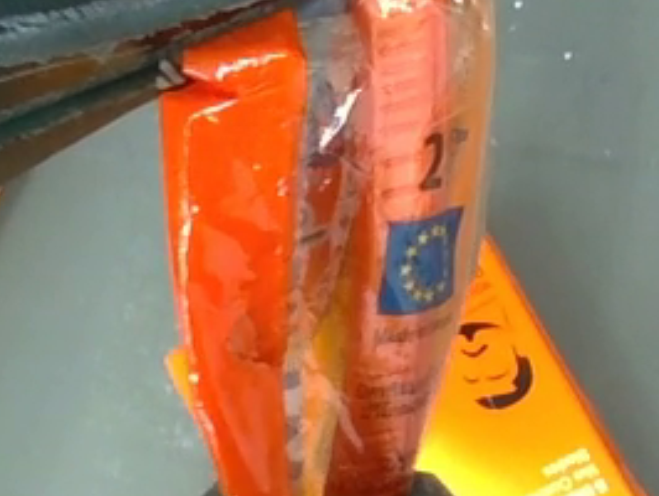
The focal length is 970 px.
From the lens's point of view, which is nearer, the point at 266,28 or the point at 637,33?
the point at 266,28

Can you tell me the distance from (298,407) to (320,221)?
23 millimetres

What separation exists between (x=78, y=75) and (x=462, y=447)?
188 millimetres

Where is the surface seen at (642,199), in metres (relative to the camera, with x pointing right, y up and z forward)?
(0.088, 0.013, 0.274)

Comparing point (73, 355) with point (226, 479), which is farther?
point (73, 355)

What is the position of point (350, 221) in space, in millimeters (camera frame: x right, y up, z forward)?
(2, 3, 114)

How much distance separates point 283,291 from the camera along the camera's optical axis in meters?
0.11

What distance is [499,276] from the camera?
0.26m

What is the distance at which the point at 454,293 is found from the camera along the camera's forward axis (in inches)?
4.60

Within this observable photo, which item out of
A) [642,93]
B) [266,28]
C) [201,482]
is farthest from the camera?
[201,482]

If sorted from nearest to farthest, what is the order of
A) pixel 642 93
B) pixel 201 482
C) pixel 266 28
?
pixel 266 28 → pixel 642 93 → pixel 201 482

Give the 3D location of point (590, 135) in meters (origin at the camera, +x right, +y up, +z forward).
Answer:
(0.074, 0.032, 0.280)

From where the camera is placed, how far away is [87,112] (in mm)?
103

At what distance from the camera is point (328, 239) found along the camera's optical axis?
0.11 meters

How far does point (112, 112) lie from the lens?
10.8 centimetres

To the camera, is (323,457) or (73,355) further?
(73,355)

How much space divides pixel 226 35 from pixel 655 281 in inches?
7.79

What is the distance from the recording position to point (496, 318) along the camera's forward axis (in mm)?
260

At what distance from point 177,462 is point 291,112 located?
0.743 ft

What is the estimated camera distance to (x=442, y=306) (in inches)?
4.56

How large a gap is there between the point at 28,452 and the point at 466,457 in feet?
0.51

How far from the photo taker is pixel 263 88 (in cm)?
10.3

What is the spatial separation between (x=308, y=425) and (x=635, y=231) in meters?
0.18
